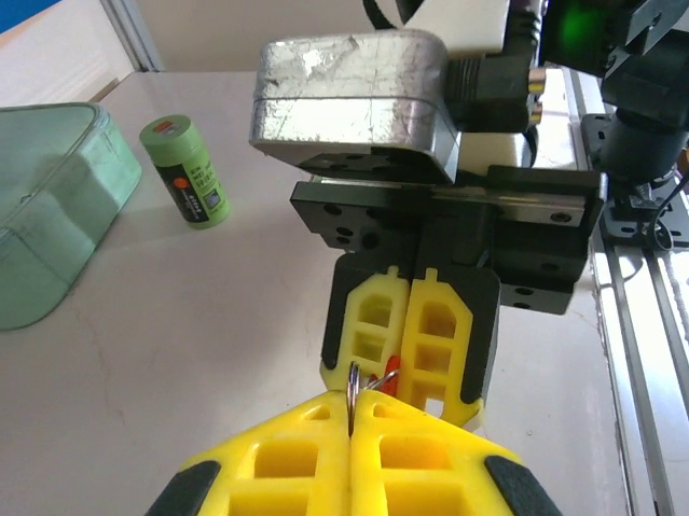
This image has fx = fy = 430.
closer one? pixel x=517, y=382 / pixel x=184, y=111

pixel x=517, y=382

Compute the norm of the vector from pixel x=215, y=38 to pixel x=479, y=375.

32.1 inches

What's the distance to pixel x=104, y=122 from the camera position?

18.2 inches

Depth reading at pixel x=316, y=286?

14.9 inches

